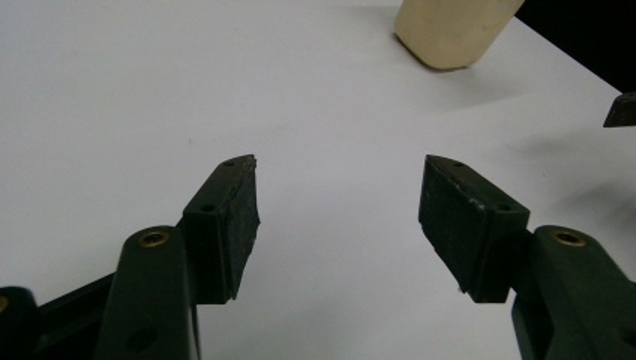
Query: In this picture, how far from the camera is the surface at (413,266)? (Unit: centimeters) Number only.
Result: 18.3
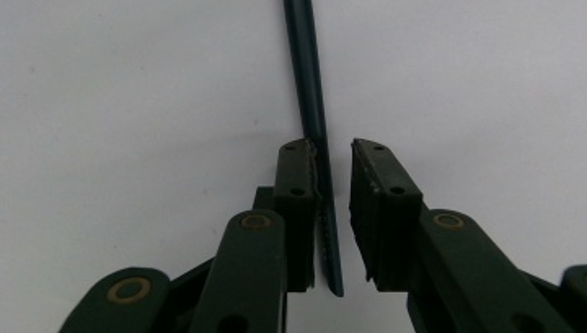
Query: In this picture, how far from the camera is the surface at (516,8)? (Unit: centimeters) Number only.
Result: 10.9
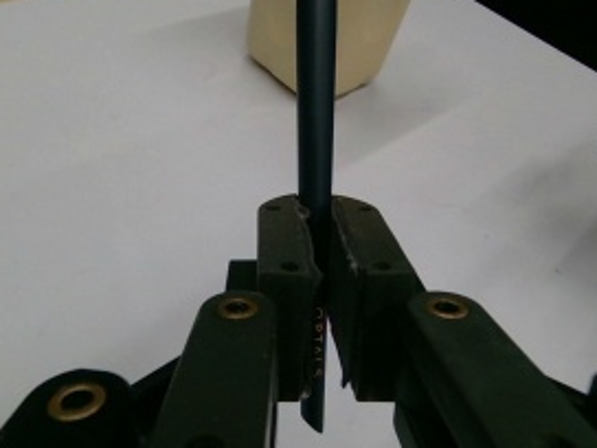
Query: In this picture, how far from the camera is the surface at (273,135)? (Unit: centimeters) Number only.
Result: 30.0
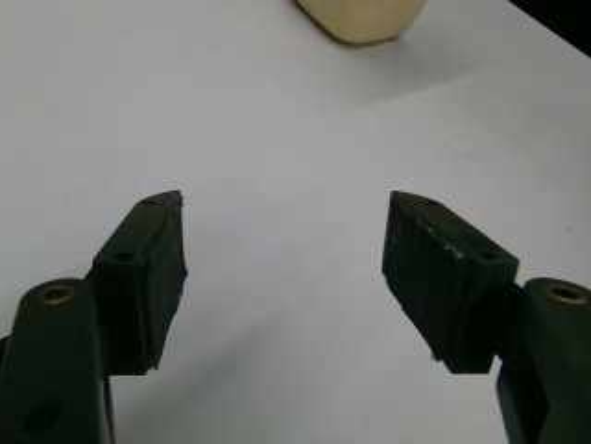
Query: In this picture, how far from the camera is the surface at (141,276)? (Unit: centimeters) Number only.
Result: 6.9
